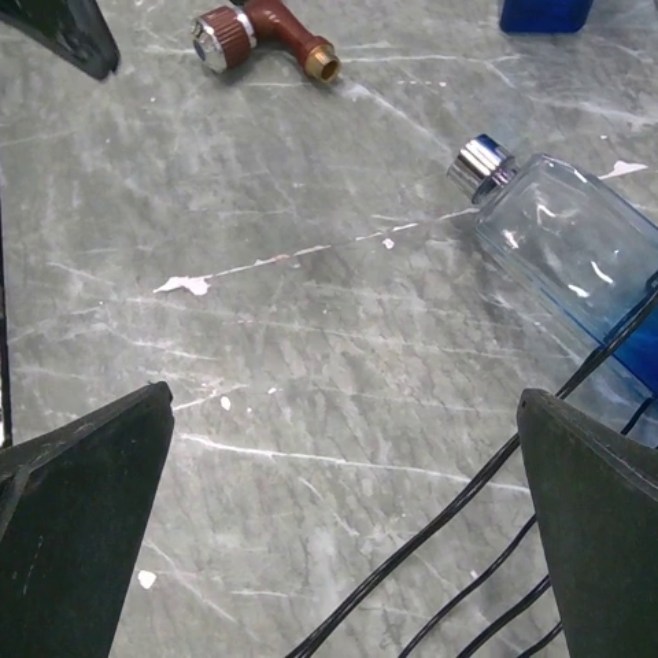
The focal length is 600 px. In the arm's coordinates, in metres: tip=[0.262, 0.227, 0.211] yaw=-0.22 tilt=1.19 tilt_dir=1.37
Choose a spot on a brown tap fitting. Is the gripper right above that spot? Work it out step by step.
Brown tap fitting: at (230, 28)
Spot straight below the gripper: (379, 471)
Gap right in the image ≈ -0.097 m
Gap up in the image ≈ 0.293 m
Image right, in the arm's axes = (cos(yaw), sin(yaw)) = (cos(-0.22), sin(-0.22)) = (0.976, -0.218)
Image up, in the arm's axes = (-sin(yaw), cos(yaw)) = (0.218, 0.976)
Move = gap right × image right + gap up × image up = -0.097 × (0.976, -0.218) + 0.293 × (0.218, 0.976) = (-0.031, 0.307) m
New position = tip + move = (0.262, 0.227) + (-0.031, 0.307) = (0.231, 0.534) m
Length of the move = √((-0.031)² + 0.307²) = 0.309 m
Lined up (within 0.02 m)? 0.309 ≥ 0.02, so no
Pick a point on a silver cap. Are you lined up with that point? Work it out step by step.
Silver cap: at (480, 170)
Spot straight below the gripper: (379, 471)
Gap right in the image ≈ 0.059 m
Gap up in the image ≈ 0.152 m
Image right, in the arm's axes = (cos(yaw), sin(yaw)) = (cos(-0.22), sin(-0.22)) = (0.976, -0.218)
Image up, in the arm's axes = (-sin(yaw), cos(yaw)) = (0.218, 0.976)
Move = gap right × image right + gap up × image up = 0.059 × (0.976, -0.218) + 0.152 × (0.218, 0.976) = (0.091, 0.135) m
New position = tip + move = (0.262, 0.227) + (0.091, 0.135) = (0.353, 0.362) m
Length of the move = √(0.091² + 0.135²) = 0.163 m
Lined up (within 0.02 m)? 0.163 ≥ 0.02, so no
